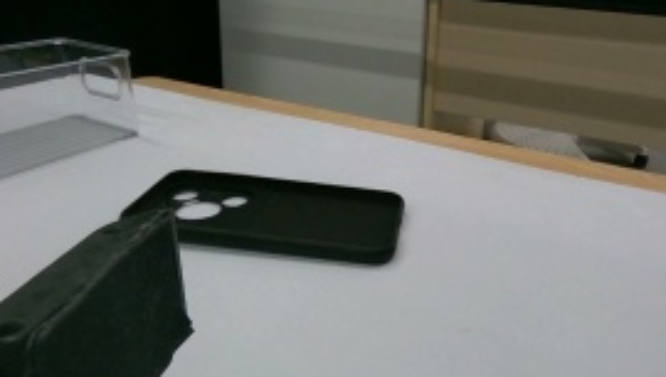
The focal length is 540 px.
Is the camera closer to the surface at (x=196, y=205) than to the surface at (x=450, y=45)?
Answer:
Yep.
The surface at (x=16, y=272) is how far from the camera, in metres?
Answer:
0.297
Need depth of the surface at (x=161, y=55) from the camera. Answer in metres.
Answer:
1.655
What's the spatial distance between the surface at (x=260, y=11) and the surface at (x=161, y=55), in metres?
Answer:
0.353
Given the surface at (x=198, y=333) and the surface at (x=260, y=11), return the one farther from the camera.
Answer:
surface at (x=260, y=11)
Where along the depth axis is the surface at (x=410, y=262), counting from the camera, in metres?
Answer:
0.301
